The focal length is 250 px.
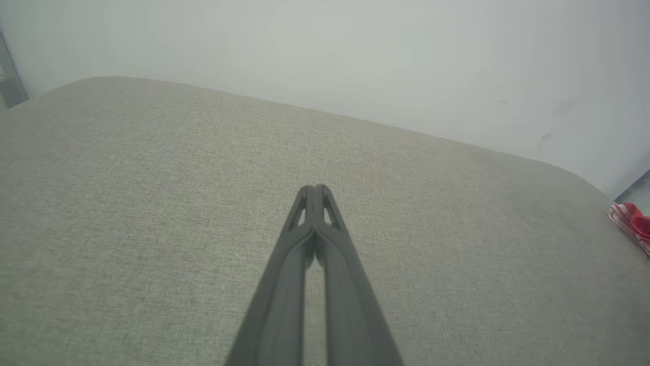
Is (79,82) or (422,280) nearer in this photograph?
(422,280)

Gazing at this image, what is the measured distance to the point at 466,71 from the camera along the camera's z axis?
0.609 metres

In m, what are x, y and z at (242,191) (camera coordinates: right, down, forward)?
(-0.081, 0.019, 0.252)

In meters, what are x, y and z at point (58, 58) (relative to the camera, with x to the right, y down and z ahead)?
(-0.651, -0.281, 0.583)

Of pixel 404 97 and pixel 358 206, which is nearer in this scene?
pixel 358 206

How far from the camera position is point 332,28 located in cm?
55.2

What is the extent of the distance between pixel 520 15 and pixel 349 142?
1.722 feet

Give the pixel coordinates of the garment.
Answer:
(631, 225)

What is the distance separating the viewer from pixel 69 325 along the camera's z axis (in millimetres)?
141

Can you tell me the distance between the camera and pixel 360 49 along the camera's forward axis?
578 millimetres

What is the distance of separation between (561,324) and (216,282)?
0.308 meters

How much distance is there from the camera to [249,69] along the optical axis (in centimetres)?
60.0

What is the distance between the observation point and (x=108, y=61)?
1.932 feet

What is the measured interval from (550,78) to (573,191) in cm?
35.4

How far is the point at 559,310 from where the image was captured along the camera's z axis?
0.228 metres

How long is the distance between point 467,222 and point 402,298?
14.3 centimetres

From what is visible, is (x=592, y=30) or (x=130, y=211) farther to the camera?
(x=592, y=30)

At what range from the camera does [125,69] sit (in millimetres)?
599
